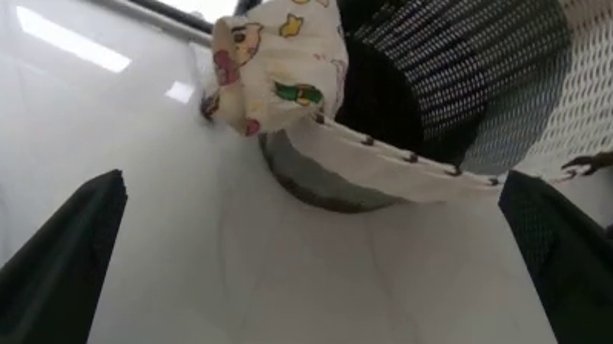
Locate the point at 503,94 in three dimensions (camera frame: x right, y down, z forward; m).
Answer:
(0.304, -0.120, 0.802)

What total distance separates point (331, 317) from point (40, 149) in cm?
53.8

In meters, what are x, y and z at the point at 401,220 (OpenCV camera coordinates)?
(0.173, 0.090, 0.928)

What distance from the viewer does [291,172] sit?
0.693 meters

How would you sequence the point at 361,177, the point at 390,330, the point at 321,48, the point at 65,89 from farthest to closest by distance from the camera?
the point at 390,330 → the point at 65,89 → the point at 361,177 → the point at 321,48

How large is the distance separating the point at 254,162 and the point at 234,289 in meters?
0.213

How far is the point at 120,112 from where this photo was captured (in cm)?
76.2

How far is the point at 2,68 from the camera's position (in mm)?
704

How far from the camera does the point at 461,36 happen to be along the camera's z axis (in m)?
0.829

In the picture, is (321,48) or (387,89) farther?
(387,89)

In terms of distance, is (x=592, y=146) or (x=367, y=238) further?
(x=367, y=238)

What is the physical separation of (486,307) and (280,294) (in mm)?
418

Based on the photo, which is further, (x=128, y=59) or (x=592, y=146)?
(x=128, y=59)

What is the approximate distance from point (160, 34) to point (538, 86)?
1.896 ft

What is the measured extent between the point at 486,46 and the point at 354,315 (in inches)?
19.47

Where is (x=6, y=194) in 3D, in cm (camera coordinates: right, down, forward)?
(-43.2, 3.2, 68.6)

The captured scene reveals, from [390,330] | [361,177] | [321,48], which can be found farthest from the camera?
[390,330]

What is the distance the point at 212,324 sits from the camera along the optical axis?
0.775m

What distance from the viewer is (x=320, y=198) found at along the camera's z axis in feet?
2.490

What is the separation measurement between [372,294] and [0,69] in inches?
27.47

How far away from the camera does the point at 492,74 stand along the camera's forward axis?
827 millimetres

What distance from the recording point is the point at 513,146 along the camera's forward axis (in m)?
0.697

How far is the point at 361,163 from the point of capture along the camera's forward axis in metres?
0.457
